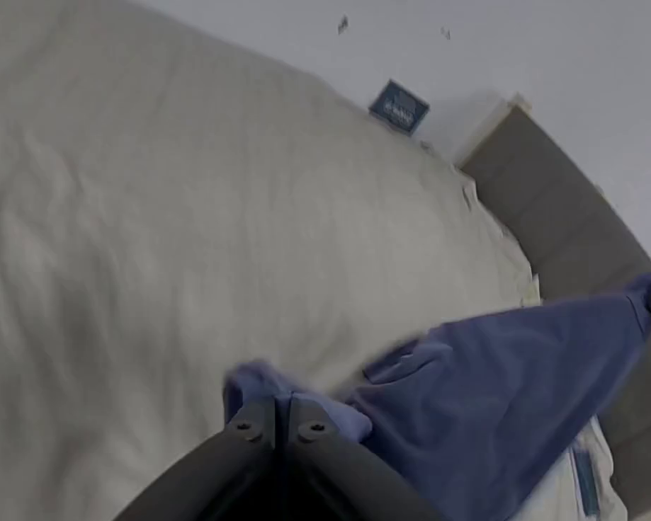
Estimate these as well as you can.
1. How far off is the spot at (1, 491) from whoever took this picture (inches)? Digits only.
6.8
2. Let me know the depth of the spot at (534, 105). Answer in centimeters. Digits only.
124.8
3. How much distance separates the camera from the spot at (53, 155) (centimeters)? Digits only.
34.5
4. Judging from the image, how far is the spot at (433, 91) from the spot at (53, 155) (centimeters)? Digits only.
110.8
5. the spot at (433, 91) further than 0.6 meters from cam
yes
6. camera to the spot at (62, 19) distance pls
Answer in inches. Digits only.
19.8
